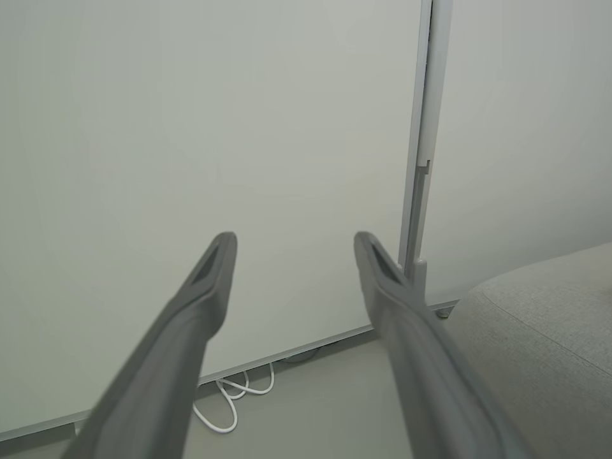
the point at x=214, y=350 distance from lens (centimeters) = 67.1
the point at x=567, y=435 observed depth (centimeters) = 36.1
depth excess of the point at x=602, y=123 over the point at x=60, y=234 (centimeters) = 44.5
the point at x=567, y=345-the point at x=200, y=342 closer to camera = point at x=200, y=342
depth reading for the point at x=206, y=291 (centimeters) = 8.2
